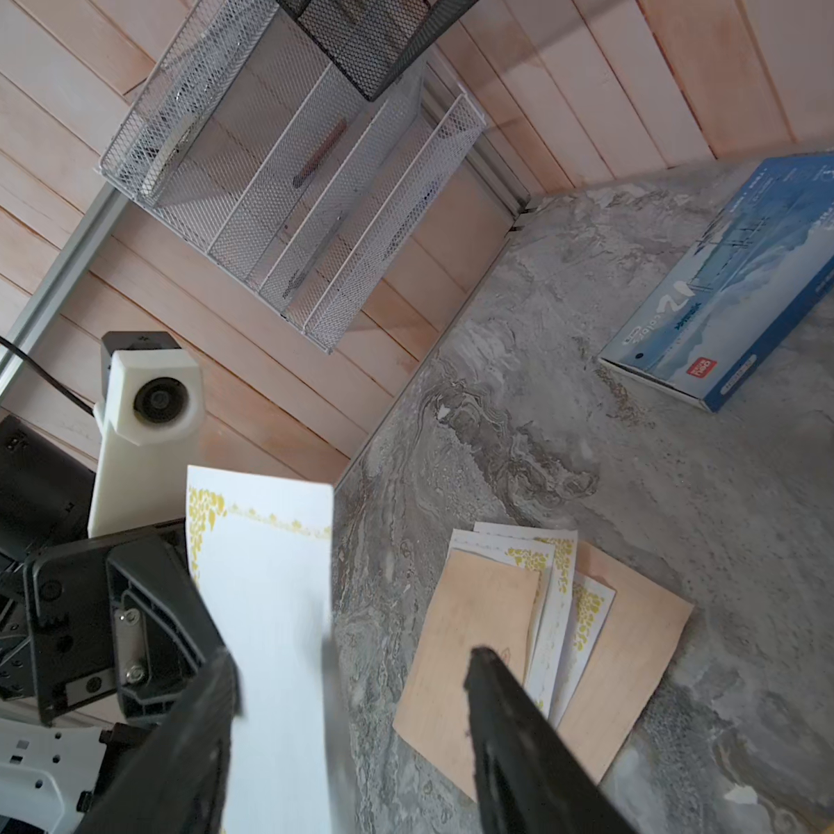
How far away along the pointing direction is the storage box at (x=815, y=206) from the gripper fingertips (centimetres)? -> 27.3cm.
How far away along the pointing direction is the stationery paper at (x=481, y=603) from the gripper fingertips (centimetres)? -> 20.3cm.
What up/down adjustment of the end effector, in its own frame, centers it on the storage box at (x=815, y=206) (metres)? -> 0.064m up.
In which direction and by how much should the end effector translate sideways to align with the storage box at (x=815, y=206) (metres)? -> 0.303m to the right.
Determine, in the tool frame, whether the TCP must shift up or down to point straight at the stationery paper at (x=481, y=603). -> Down.
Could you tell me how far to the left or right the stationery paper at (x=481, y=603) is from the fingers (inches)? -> 3.8in to the right.
